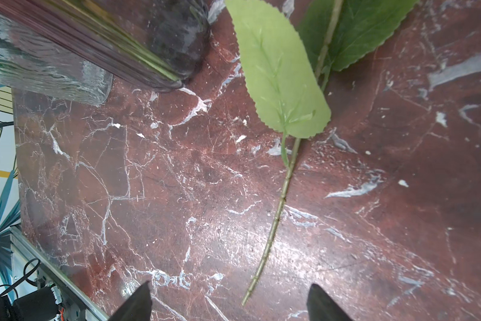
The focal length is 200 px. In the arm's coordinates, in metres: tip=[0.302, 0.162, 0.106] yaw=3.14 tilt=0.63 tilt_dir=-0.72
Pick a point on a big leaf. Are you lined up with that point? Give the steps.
Big leaf: at (370, 20)
Going straight down, the gripper lands at: (281, 232)
Error right in the image ≈ 0.057 m
Error up in the image ≈ 0.137 m
Image right, in the arm's axes = (cos(yaw), sin(yaw)) = (cos(3.14), sin(3.14)) = (-1.000, 0.002)
Image up, in the arm's axes = (-sin(yaw), cos(yaw)) = (-0.002, -1.000)
Move = error right × image right + error up × image up = 0.057 × (-1.000, 0.002) + 0.137 × (-0.002, -1.000) = (-0.057, -0.137) m
Target = tip + move = (0.302, 0.162) + (-0.057, -0.137) = (0.245, 0.025) m
Length of the move = √((-0.057)² + (-0.137)²) = 0.148 m
Lined up (within 0.02 m)? 0.148 ≥ 0.02, so no
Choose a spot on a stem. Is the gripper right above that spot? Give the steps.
Stem: at (297, 140)
Going straight down, the gripper lands at: (281, 232)
Error right in the image ≈ 0.014 m
Error up in the image ≈ 0.075 m
Image right, in the arm's axes = (cos(yaw), sin(yaw)) = (cos(3.14), sin(3.14)) = (-1.000, 0.002)
Image up, in the arm's axes = (-sin(yaw), cos(yaw)) = (-0.002, -1.000)
Move = error right × image right + error up × image up = 0.014 × (-1.000, 0.002) + 0.075 × (-0.002, -1.000) = (-0.014, -0.075) m
Target = tip + move = (0.302, 0.162) + (-0.014, -0.075) = (0.288, 0.087) m
Length of the move = √((-0.014)² + (-0.075)²) = 0.076 m
Lined up (within 0.02 m)? 0.076 ≥ 0.02, so no
